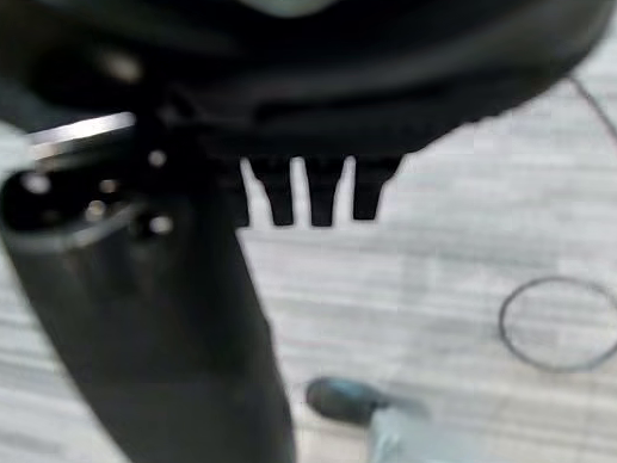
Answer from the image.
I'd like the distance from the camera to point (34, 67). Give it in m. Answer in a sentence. It's roughly 0.048 m from the lens.
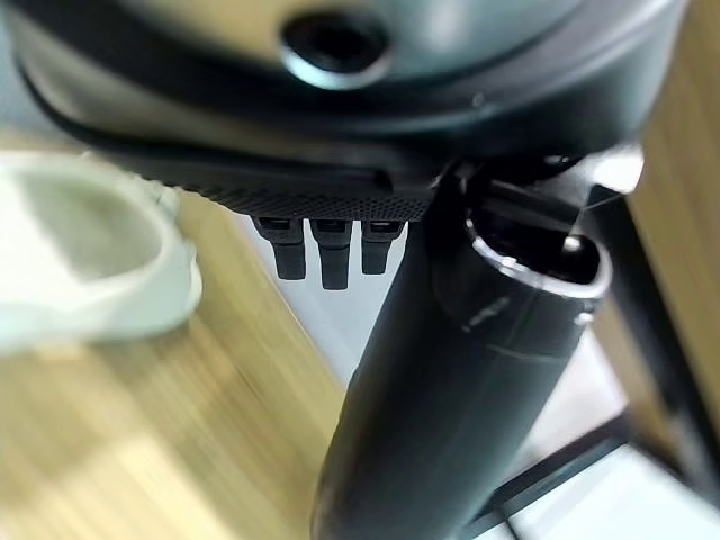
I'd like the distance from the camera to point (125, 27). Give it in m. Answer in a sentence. It's roughly 0.037 m from the lens.
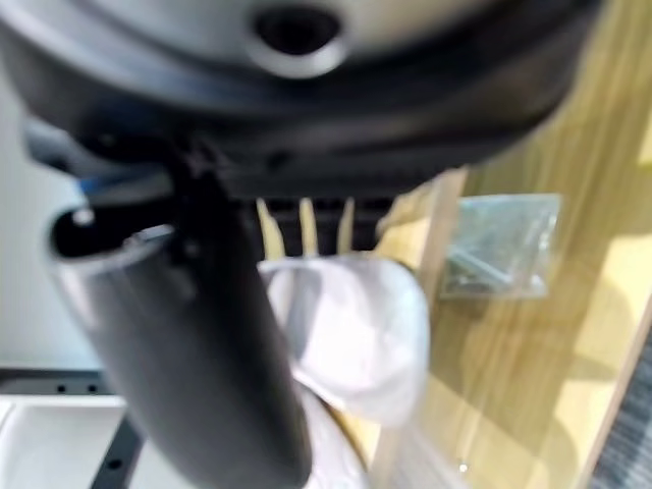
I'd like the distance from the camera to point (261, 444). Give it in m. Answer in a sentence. It's roughly 0.069 m from the lens.
